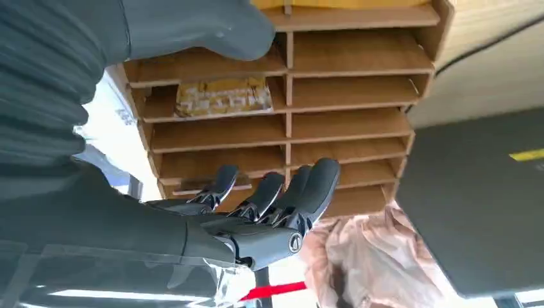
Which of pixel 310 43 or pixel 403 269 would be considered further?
pixel 403 269

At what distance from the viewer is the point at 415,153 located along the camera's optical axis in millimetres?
340

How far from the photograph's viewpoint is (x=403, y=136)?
230 millimetres

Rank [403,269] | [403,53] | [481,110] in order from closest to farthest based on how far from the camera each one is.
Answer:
[403,53] < [481,110] < [403,269]

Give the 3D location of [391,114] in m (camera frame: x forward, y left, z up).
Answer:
(0.227, -0.098, 0.034)

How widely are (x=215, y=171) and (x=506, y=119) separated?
15.91 inches

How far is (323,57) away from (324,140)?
0.06 m

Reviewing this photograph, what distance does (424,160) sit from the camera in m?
0.33

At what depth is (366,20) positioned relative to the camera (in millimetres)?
170

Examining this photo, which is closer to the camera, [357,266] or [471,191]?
[471,191]

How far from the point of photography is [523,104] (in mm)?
382

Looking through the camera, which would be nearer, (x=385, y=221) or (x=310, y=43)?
(x=310, y=43)

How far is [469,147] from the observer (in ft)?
1.09

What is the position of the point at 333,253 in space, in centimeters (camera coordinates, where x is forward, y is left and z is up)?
(95.3, -21.2, -33.4)

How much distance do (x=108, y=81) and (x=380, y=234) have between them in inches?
34.89

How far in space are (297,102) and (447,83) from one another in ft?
0.77

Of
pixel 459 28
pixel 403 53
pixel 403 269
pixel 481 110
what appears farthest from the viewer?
pixel 403 269

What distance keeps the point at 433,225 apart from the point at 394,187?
4.6 cm

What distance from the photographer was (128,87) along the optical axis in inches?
6.65

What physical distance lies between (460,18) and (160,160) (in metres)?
0.29

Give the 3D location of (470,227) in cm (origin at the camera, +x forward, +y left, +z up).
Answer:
(23.3, -16.8, -6.1)

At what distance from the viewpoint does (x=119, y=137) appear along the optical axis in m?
0.29

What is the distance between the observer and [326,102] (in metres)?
0.20
